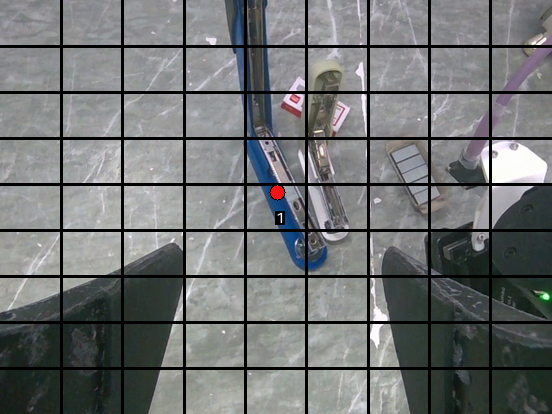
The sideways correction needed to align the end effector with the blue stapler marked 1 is 0.6 inches to the left.
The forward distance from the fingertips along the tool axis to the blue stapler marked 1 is 6.6 inches.
